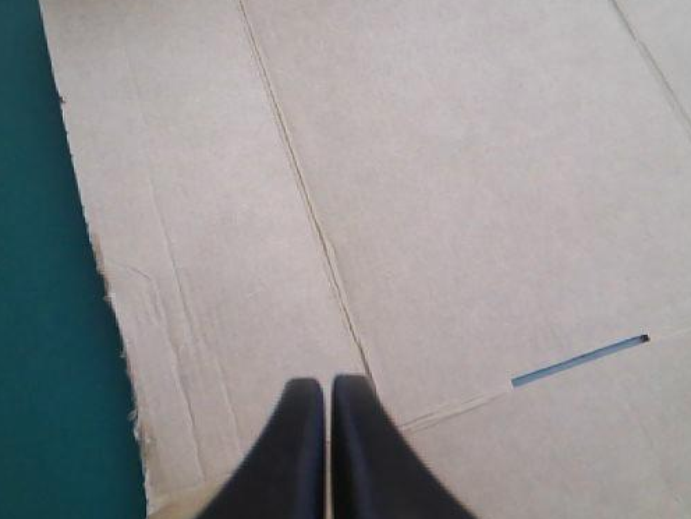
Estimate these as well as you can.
Seen from the camera, the surface at (x=433, y=420) lies at a depth of twelve inches.
Looking through the camera, the surface at (x=224, y=264) is about thirteen inches away.
The depth of the surface at (x=644, y=159) is thirteen inches.
The camera is separated from the surface at (x=387, y=327) by twelve inches.
The surface at (x=348, y=112) lies at roughly thirteen inches from the camera.
The distance of the surface at (x=591, y=25) from the surface at (x=224, y=264) is about eight inches.
From where the picture was taken, the surface at (x=452, y=130) is about thirteen inches away.
The surface at (x=591, y=25) appears at a camera distance of thirteen inches.
